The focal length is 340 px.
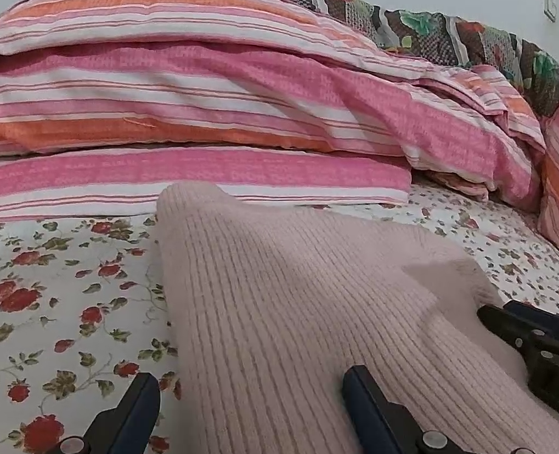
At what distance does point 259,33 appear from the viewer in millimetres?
301

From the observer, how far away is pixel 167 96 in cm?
29.6

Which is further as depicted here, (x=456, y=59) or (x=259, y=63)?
(x=456, y=59)

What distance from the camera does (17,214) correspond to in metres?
0.22

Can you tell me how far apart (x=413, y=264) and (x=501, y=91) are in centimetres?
46.5

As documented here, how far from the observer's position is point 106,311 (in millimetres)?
157

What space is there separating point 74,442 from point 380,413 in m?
0.08

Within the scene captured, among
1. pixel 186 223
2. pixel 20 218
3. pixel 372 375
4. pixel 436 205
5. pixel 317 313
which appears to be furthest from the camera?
pixel 436 205

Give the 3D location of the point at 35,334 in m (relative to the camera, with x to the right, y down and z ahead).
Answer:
(-0.123, 0.049, 0.131)

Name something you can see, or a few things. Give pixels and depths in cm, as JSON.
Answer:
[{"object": "pale pink ribbed knit sweater", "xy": [281, 325], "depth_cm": 12.7}, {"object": "dark floral blanket", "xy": [418, 23], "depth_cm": 48.2}]

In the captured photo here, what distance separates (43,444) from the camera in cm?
8.3

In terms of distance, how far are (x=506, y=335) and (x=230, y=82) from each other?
0.31 meters

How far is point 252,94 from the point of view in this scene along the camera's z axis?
0.32m

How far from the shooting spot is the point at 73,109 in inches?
10.61

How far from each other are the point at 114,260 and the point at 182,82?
0.19 m

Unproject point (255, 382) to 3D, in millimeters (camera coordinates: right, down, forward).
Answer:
(-7, 51, 103)

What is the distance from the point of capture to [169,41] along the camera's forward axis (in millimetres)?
282

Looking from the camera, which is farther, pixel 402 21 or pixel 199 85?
pixel 402 21
